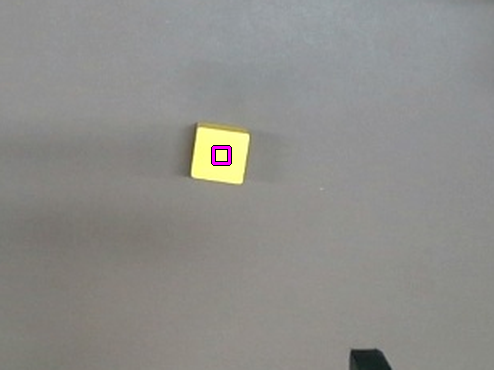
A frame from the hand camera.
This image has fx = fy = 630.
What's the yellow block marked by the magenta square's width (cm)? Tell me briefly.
Just about 5.2 cm.
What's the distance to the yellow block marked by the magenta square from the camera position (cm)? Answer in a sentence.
It's about 59.0 cm away.
